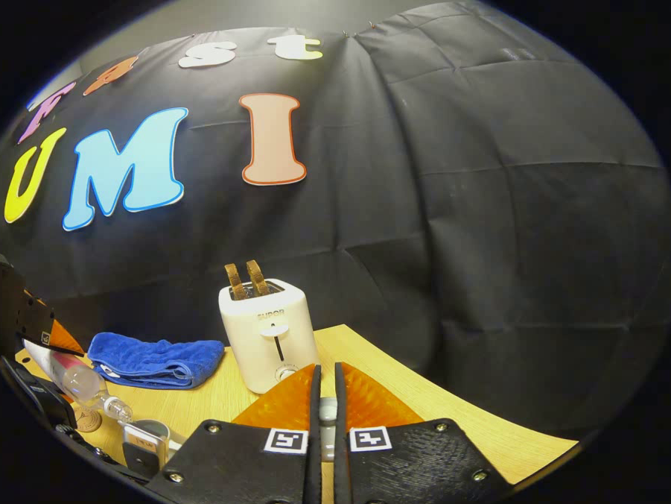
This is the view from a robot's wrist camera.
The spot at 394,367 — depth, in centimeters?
Approx. 33.2 centimeters
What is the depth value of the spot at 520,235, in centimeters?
Approx. 36.4 centimeters
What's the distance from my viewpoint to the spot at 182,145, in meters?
Approx. 0.409 meters
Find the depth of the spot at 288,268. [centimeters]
Approx. 53.9 centimeters
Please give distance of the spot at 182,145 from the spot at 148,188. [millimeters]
Approx. 135 millimeters
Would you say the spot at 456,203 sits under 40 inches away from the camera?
Yes
